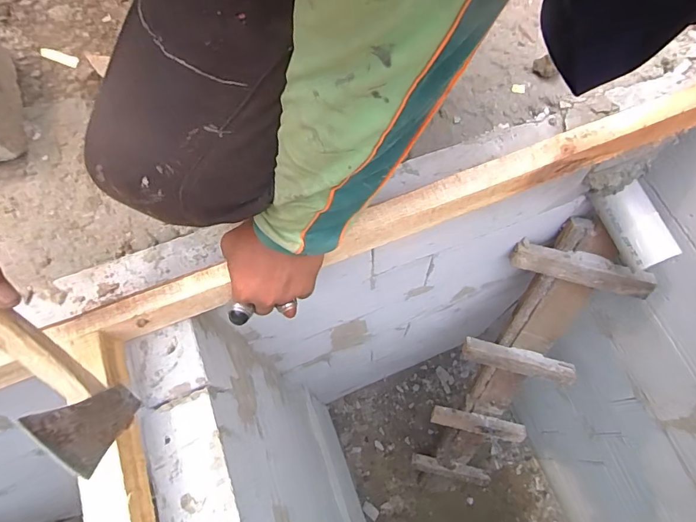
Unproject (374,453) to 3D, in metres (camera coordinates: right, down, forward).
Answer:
(0.119, 0.821, 1.807)

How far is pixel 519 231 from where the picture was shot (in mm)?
822

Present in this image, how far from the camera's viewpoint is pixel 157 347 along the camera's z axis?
51.2cm

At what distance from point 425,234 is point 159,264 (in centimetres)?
36.6

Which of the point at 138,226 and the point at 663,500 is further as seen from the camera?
the point at 663,500

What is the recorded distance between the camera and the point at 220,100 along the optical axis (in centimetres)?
32.2

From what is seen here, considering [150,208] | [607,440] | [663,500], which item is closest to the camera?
[150,208]

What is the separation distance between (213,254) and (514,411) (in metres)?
1.636

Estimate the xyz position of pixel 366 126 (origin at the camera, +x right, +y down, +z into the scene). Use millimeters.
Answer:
(13, -84, 263)

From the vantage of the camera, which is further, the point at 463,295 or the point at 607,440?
the point at 607,440

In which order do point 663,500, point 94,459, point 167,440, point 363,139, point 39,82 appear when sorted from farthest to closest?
point 663,500, point 39,82, point 167,440, point 94,459, point 363,139

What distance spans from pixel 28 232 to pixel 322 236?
1.351ft

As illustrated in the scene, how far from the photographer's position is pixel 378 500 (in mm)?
1723

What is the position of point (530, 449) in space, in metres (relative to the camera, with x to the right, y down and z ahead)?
(0.800, 0.822, 1.775)

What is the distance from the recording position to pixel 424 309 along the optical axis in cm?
106.0

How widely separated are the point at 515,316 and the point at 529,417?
809 mm

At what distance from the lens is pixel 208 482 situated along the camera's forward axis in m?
0.456

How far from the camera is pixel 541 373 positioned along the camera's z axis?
107.9 cm

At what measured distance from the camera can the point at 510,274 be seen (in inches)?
41.27

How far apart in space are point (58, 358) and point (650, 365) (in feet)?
3.704

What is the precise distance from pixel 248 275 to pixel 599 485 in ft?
4.852

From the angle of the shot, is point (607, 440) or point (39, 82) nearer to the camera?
point (39, 82)

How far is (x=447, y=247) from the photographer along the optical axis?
73.8 cm
